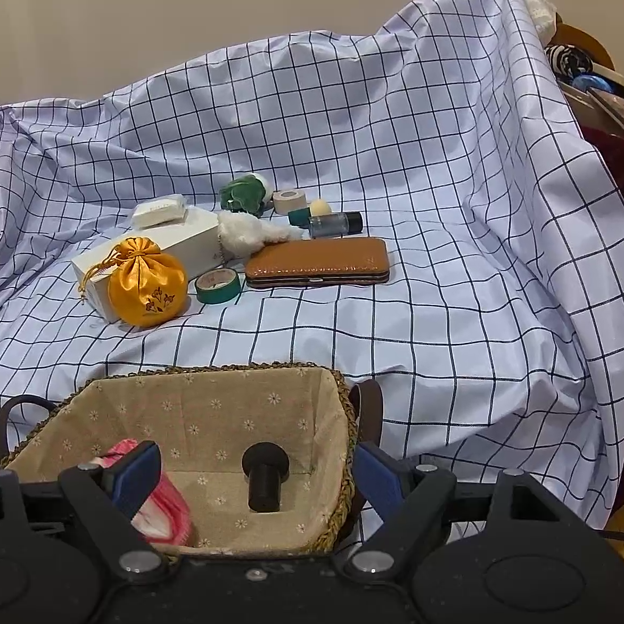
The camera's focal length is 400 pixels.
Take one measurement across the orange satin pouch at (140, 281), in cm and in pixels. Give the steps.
True size ~ 8.0 cm
Endpoints: (107, 293), (183, 268)
Size in the image = sqrt((183 - 107)**2 + (293 - 268)**2) = 80 px
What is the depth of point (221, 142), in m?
0.574
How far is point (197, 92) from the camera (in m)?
0.526
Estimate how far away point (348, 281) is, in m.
0.388
